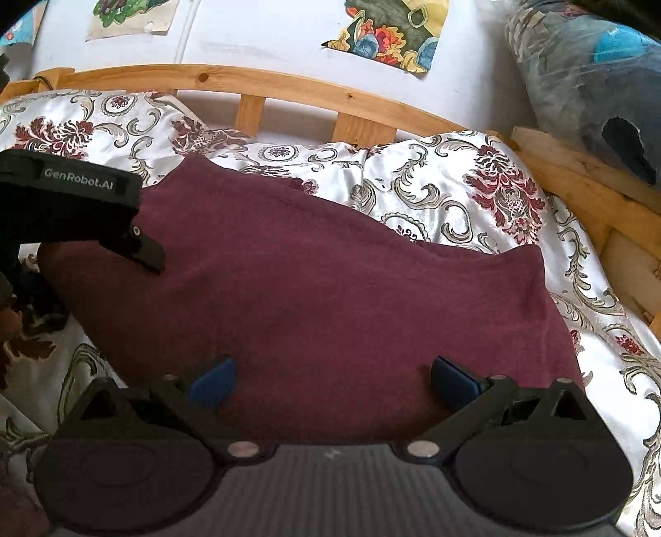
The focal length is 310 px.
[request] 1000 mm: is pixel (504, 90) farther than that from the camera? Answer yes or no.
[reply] No
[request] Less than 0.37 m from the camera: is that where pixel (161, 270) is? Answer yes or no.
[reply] Yes
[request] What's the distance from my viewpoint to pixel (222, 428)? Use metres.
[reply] Around 0.062 m.
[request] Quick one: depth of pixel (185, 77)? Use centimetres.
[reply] Pixel (185, 77) sits about 43.7 cm away.
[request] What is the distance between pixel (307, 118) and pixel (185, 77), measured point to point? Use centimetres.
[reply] Looks like 26.8 cm.
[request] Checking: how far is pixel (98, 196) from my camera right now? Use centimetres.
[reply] It's 10.9 cm away.
